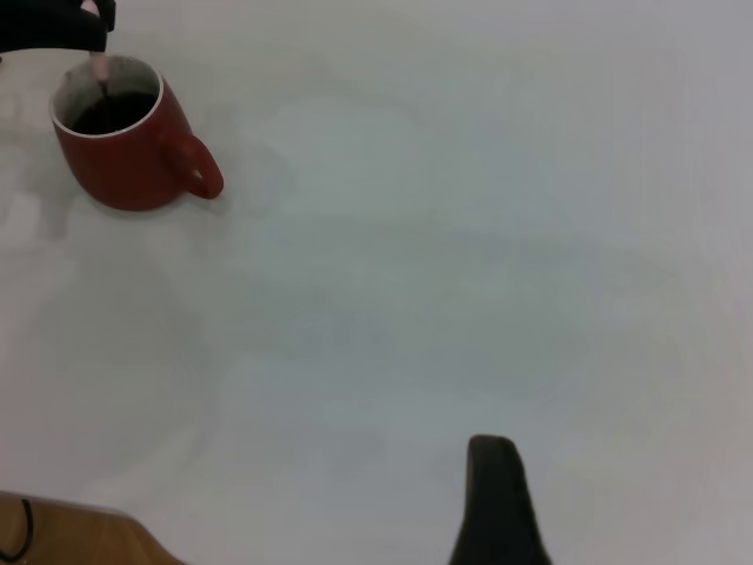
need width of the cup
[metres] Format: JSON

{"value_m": 0.096}

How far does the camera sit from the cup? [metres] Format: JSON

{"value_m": 0.527}

